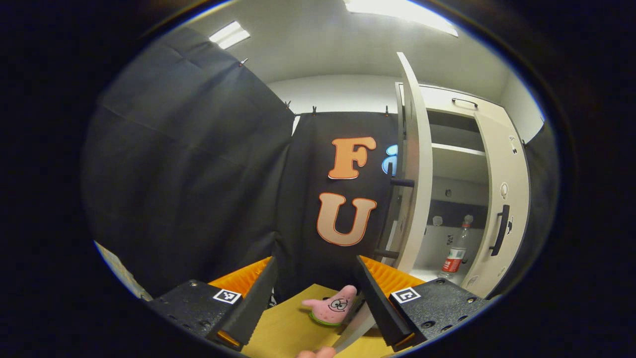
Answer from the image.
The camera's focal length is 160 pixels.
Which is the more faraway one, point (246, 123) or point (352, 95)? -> point (352, 95)
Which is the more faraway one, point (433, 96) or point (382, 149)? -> point (382, 149)
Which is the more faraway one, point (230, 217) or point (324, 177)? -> point (324, 177)
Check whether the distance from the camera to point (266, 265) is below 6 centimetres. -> no
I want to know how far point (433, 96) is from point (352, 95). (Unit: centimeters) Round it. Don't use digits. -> ninety-four centimetres
